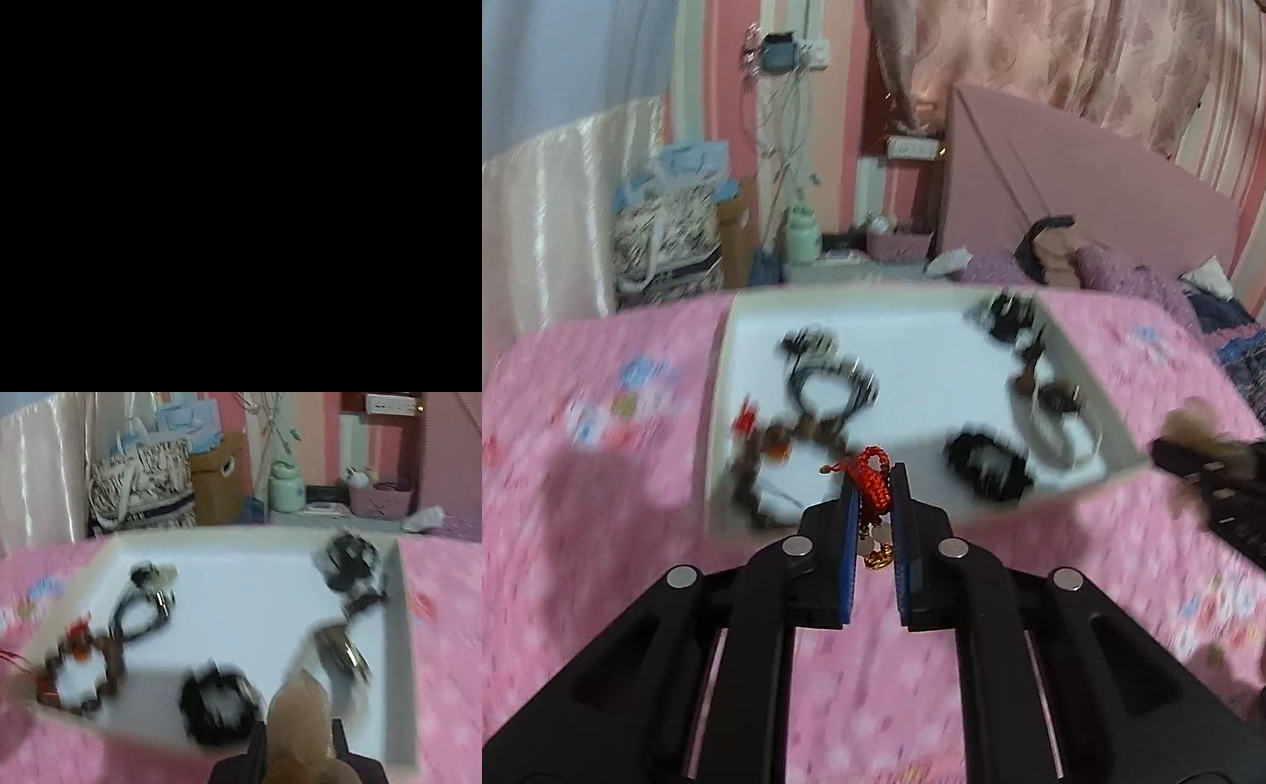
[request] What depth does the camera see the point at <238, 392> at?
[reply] 98.9 cm
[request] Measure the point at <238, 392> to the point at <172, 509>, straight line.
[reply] 48.4 cm
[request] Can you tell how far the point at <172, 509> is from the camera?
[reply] 81.2 cm
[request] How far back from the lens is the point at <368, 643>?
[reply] 26.9 cm
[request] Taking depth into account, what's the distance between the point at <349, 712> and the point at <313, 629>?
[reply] 8.5 cm
